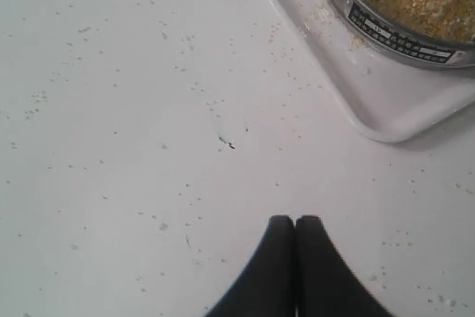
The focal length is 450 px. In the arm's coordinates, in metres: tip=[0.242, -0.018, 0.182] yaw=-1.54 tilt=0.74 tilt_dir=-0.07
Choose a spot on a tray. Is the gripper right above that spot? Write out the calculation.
Tray: pixel (391, 98)
Where the gripper would land: (263, 281)
Error right in the image ≈ 0.089 m
Error up in the image ≈ 0.124 m
Image right, in the arm's axes = (cos(yaw), sin(yaw)) = (cos(-1.54), sin(-1.54)) = (0.031, -1.000)
Image up, in the arm's axes = (-sin(yaw), cos(yaw)) = (1.000, 0.031)
Move = error right · image right + error up · image up = 0.089 · (0.031, -1.000) + 0.124 · (1.000, 0.031) = (0.127, -0.085) m
New position = tip + move = (0.242, -0.018) + (0.127, -0.085) = (0.369, -0.103) m
Distance to move = √(0.127² + (-0.085)²) = 0.153 m
Lined up (within 0.02 m)? 0.153 ≥ 0.02, so no
